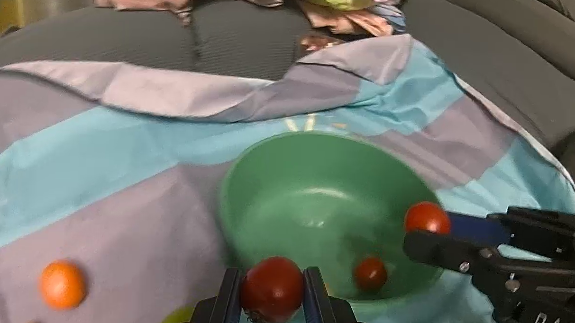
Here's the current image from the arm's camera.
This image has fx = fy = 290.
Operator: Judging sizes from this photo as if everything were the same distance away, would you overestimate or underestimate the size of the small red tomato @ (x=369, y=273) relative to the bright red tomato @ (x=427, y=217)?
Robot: underestimate
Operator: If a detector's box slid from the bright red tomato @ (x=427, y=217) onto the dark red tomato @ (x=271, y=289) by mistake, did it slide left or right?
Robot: left
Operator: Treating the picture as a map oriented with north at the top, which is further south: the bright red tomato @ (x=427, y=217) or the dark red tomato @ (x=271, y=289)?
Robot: the dark red tomato
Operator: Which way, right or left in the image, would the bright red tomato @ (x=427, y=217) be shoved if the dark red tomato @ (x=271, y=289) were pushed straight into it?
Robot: right
